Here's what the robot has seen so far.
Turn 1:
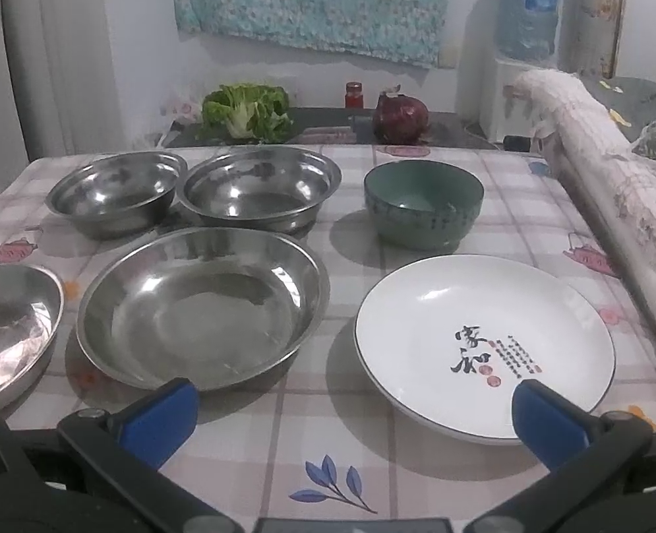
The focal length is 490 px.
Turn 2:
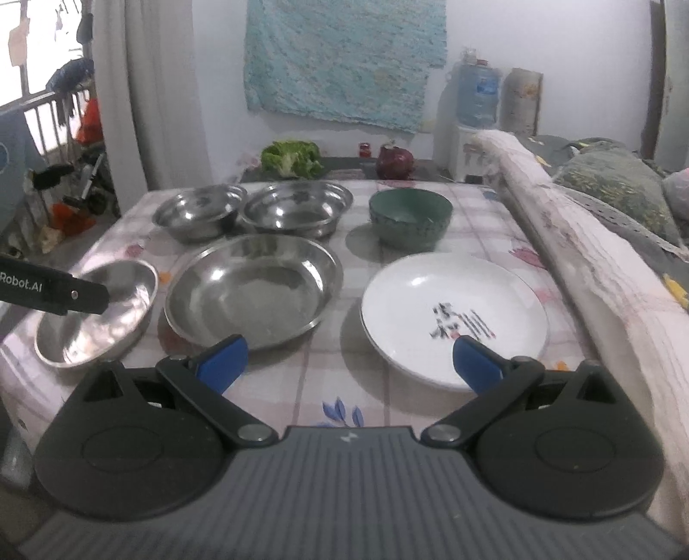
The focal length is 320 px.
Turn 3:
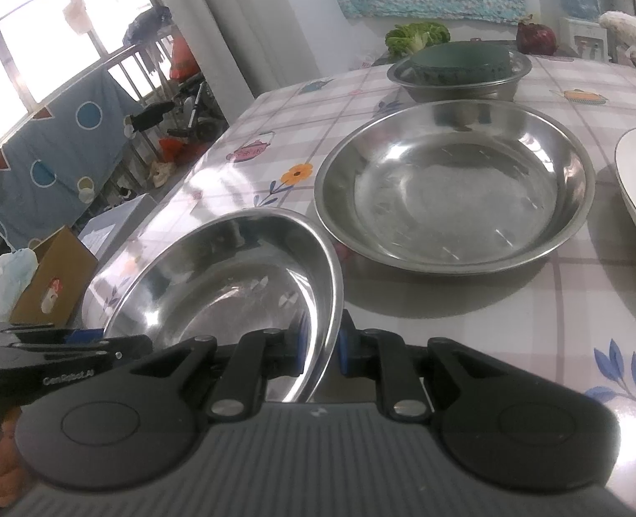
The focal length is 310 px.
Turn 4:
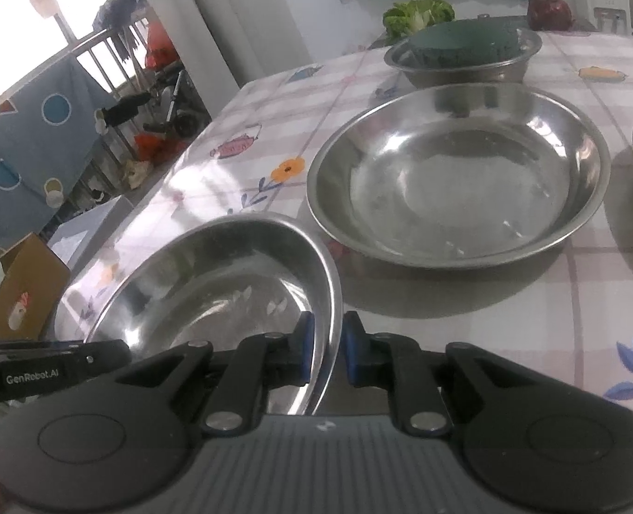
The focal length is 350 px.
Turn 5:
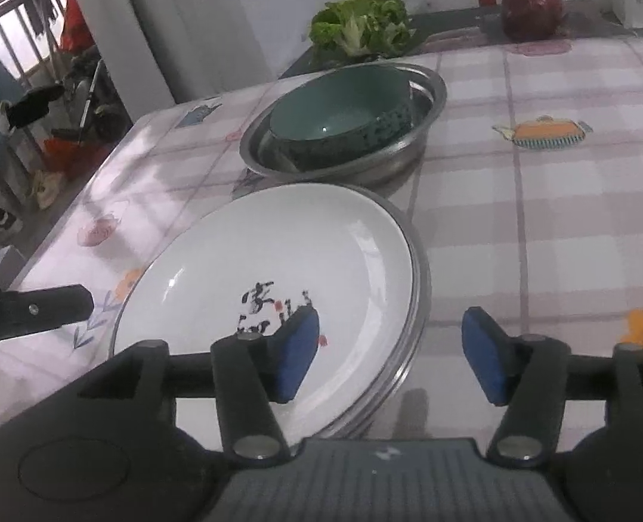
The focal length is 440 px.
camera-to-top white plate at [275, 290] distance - 11 in
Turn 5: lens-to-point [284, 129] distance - 13 in
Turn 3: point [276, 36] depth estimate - 55 in
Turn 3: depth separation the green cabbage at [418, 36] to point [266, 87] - 39 in
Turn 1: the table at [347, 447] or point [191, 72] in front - The table at [347, 447]
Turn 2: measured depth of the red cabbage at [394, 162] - 29 in
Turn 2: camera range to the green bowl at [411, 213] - 18 in
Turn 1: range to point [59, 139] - 64 in
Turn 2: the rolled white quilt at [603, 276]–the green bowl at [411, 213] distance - 11 in
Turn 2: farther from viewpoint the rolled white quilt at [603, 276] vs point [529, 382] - The rolled white quilt at [603, 276]
